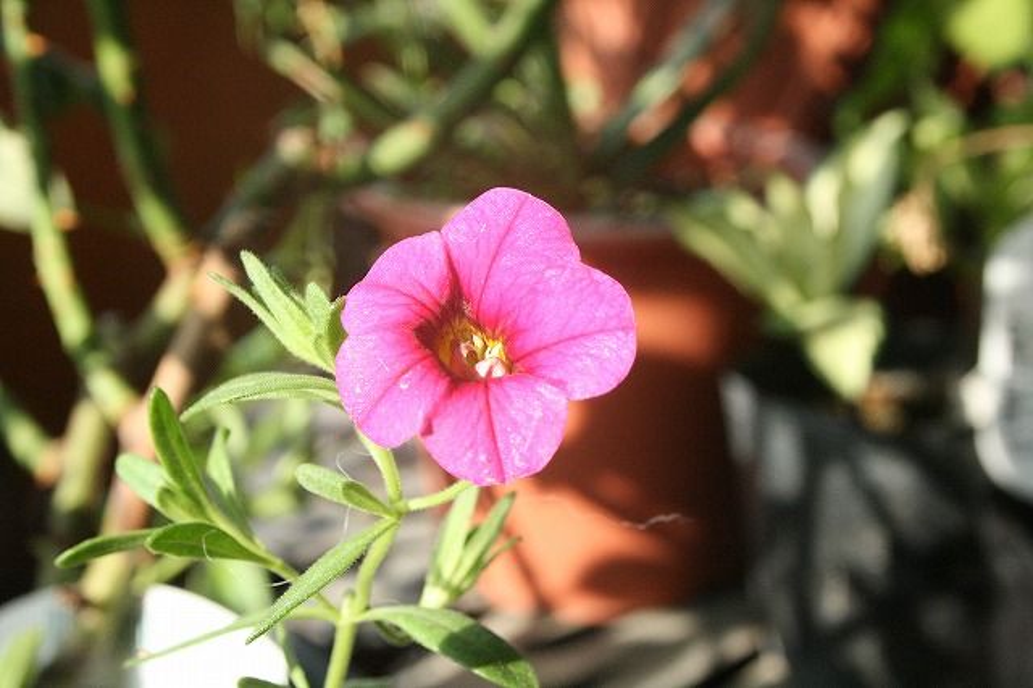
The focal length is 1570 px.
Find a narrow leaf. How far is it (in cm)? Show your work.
Location: (267, 391)
Endpoints: (183, 412), (334, 385)
Size in the image = sqrt((334 - 183)^2 + (412 - 385)^2) = 153 px
True size ≈ 1.6 cm
Distance = focal length * true size / size in the image = 1570 * 1.6 / 153 = 16.4 cm
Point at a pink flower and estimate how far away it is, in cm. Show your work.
Location: (483, 338)
Endpoints: (357, 422), (596, 270)
Size in the image = sqrt((596 - 357)^2 + (422 - 270)^2) = 283 px
True size ≈ 2.9 cm
Distance = focal length * true size / size in the image = 1570 * 2.9 / 283 = 16.1 cm
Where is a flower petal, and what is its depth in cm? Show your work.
Location: (496, 428)
Endpoints: (426, 446), (565, 411)
Size in the image = sqrt((565 - 426)^2 + (446 - 411)^2) = 143 px
True size ≈ 1.4 cm
Distance = focal length * true size / size in the image = 1570 * 1.4 / 143 = 15.4 cm
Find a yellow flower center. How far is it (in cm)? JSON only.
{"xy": [472, 351], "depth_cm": 16.8}
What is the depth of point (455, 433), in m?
0.15
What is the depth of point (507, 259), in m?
0.16
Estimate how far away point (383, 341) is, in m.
0.16
